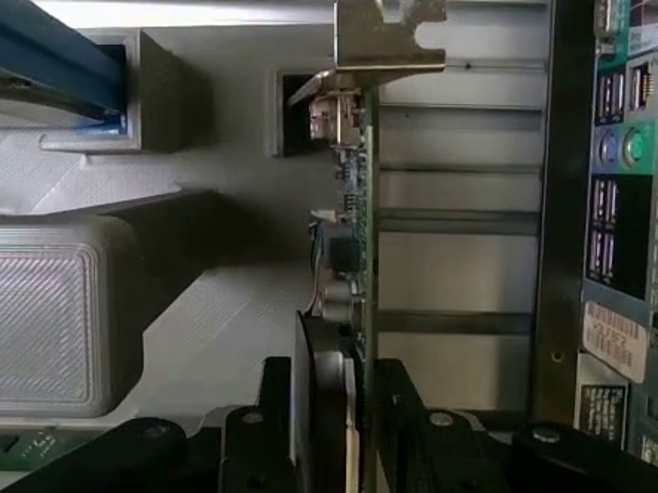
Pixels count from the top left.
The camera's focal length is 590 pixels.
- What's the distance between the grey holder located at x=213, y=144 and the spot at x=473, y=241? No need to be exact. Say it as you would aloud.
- one hundred seven millimetres
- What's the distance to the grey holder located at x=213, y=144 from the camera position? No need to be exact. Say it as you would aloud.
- two hundred seventeen millimetres
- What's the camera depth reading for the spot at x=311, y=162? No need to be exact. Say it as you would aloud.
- two hundred twenty millimetres
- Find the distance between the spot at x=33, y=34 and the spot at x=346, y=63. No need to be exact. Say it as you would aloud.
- seventy-two millimetres
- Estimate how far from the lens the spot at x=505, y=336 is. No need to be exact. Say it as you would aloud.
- two hundred thirty-seven millimetres
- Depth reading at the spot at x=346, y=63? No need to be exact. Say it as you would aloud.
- ninety-seven millimetres
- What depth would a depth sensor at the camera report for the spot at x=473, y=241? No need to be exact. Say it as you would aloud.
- two hundred thirty-three millimetres
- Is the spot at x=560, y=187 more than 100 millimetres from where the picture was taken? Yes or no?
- yes
